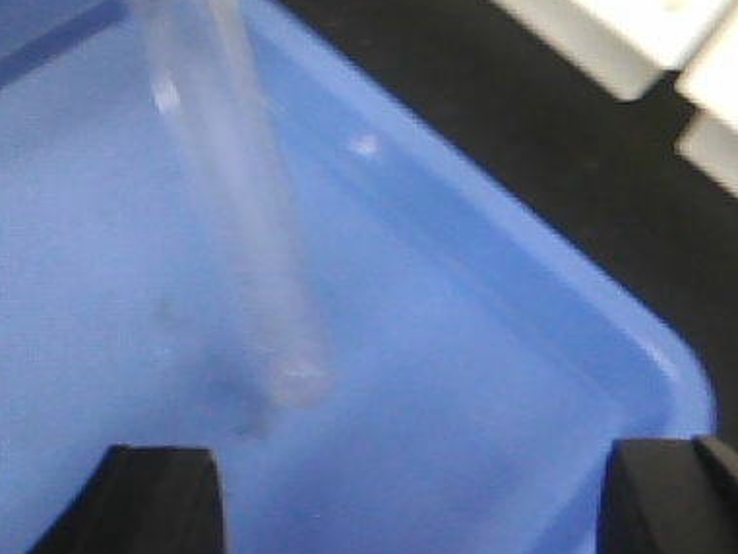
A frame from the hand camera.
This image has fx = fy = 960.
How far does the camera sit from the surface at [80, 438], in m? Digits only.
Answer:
0.334
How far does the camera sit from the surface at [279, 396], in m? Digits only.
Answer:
0.358
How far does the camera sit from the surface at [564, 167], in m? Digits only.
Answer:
0.441
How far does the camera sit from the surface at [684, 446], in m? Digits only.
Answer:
0.111
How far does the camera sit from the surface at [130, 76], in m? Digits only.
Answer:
0.417
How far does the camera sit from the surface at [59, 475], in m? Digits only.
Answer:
0.326
